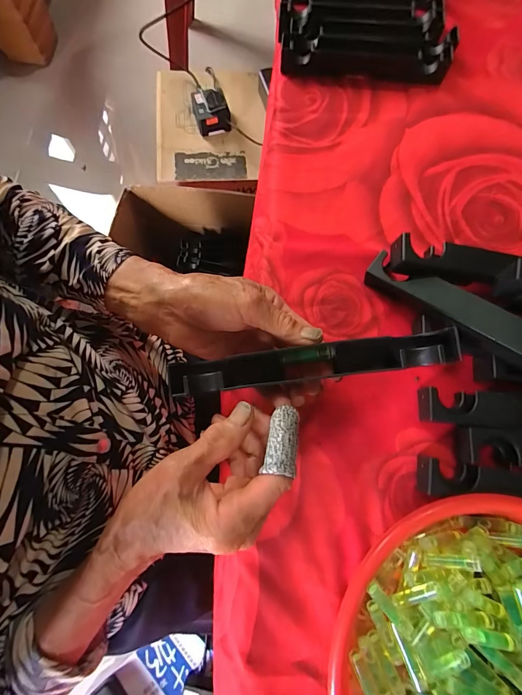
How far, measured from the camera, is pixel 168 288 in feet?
0.790

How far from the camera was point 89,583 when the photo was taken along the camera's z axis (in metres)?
0.219

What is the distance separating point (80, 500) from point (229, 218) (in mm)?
564

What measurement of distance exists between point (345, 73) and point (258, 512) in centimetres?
50.1

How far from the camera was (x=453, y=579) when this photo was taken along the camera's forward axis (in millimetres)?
251

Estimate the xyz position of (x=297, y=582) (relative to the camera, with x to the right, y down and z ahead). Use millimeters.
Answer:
(29, 192, 273)

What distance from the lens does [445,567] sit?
258 mm

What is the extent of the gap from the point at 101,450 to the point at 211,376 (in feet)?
0.323

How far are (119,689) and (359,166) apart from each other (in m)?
0.892

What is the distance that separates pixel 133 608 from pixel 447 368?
389 mm

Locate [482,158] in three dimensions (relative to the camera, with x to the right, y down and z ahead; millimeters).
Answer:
(261, -224, 397)

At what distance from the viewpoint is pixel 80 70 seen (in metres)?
1.212

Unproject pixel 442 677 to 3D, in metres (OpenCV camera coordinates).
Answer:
(0.126, 0.229, 0.233)

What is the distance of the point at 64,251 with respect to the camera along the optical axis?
28.1 centimetres

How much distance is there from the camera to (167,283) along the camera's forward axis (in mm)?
243

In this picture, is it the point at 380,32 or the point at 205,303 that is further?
the point at 380,32

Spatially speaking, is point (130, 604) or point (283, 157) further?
point (283, 157)

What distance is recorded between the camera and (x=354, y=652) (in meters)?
0.251

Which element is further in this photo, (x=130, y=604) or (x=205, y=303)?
(x=130, y=604)

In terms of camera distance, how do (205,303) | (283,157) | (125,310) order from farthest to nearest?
(283,157) > (125,310) > (205,303)

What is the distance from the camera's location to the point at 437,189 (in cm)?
37.8

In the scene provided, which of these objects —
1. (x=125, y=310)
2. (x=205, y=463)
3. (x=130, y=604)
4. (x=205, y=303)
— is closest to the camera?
(x=205, y=463)

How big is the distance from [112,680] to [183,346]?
2.276 feet
